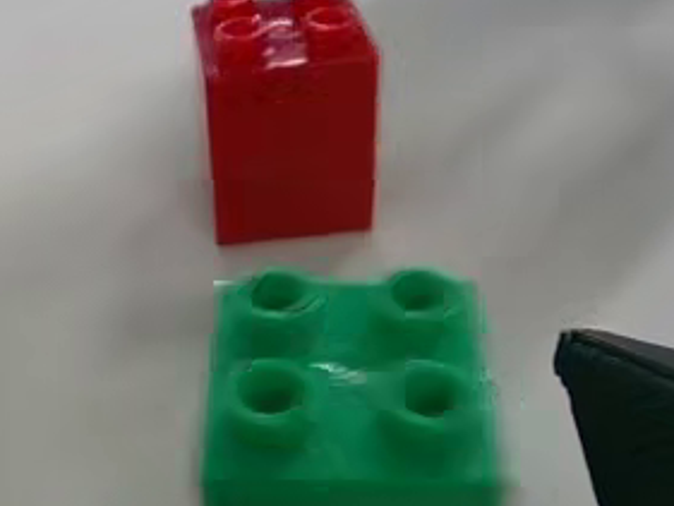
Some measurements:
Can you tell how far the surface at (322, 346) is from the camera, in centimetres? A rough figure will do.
Approx. 12 cm
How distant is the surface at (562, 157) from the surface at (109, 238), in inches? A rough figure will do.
Approx. 4 in
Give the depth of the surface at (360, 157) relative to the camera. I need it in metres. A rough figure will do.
Approx. 0.19 m
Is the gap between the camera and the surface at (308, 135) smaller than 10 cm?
No
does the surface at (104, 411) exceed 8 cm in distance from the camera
Yes
